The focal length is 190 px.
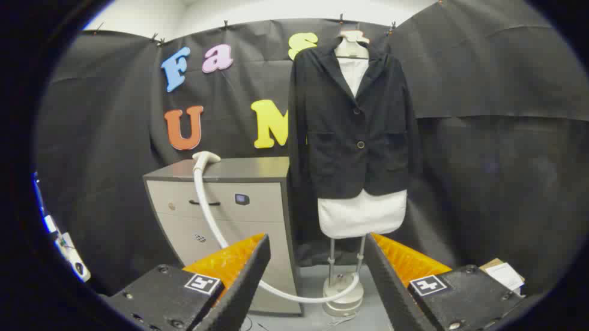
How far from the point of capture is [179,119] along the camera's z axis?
3.267 ft

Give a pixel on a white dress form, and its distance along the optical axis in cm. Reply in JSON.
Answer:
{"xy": [362, 211], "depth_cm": 57.5}

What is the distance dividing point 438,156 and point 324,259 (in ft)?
3.57

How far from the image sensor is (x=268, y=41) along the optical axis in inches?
35.99

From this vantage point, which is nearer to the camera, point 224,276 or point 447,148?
point 224,276

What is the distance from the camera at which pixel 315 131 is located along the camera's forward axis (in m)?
0.57

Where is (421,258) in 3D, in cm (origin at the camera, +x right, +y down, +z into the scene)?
(8.1, 7.3, 9.2)

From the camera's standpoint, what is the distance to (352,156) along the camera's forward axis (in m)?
0.56

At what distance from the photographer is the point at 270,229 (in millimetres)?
552

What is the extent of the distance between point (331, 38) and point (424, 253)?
5.250ft

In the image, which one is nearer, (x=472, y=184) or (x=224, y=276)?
(x=224, y=276)

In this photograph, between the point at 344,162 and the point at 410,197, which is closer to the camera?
the point at 344,162

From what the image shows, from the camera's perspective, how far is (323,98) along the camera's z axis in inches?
21.95

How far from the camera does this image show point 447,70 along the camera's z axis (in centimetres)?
53.3

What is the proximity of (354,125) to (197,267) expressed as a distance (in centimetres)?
57.2

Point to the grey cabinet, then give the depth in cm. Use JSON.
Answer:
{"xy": [233, 207], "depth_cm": 54.0}

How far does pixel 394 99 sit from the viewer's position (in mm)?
554

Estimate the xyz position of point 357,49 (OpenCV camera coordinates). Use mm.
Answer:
(213, -491, 557)

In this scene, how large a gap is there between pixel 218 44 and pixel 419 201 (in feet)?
5.35
